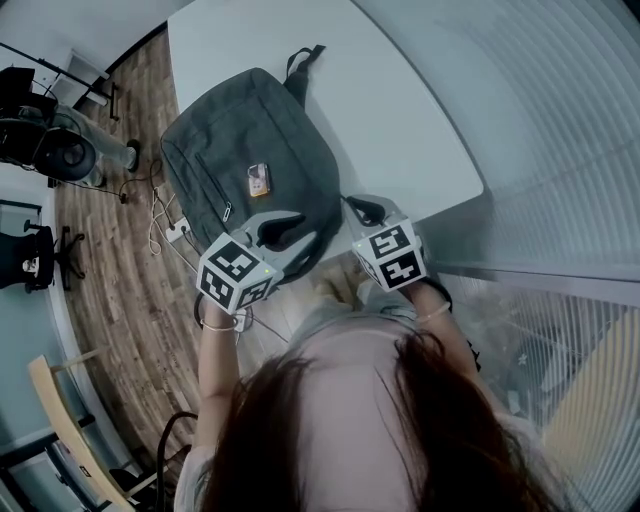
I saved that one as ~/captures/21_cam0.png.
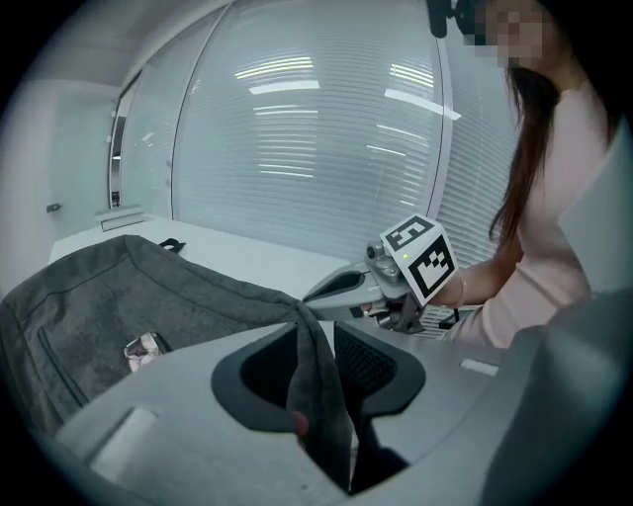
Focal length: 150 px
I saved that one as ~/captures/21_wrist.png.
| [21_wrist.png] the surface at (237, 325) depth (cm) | 14.3 |
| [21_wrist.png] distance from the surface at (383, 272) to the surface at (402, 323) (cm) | 6.6 |
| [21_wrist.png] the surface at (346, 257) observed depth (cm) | 49.5 |
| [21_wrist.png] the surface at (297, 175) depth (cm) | 44.4 |
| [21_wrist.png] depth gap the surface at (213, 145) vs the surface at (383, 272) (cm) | 29.3 |
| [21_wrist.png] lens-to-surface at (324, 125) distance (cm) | 37.9 |
